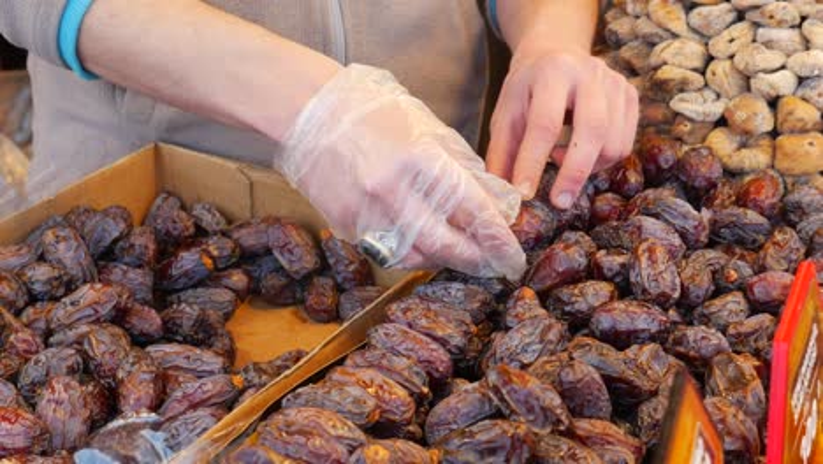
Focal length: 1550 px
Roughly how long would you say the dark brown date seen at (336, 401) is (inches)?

1.8 inches

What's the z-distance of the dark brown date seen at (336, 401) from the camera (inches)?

29.7 inches

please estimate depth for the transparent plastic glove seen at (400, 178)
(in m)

0.860 metres

